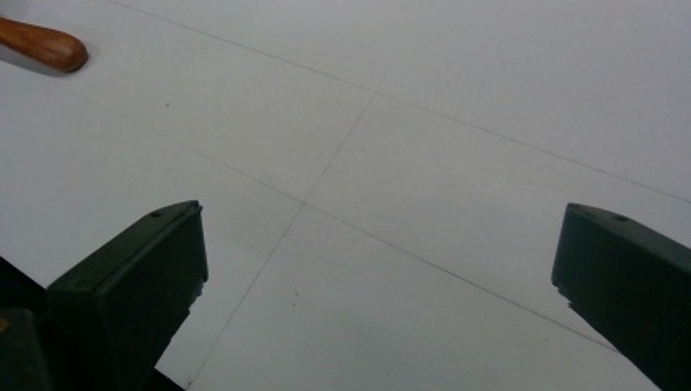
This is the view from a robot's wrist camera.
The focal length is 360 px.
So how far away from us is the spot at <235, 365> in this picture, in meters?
The spot at <235, 365> sits about 0.170 meters away.
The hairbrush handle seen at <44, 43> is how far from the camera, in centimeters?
Looks like 25.8 centimeters.
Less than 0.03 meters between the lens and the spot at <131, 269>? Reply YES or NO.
NO.
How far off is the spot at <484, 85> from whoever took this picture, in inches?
I'd say 9.2 inches.
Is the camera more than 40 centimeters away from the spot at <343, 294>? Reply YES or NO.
NO.
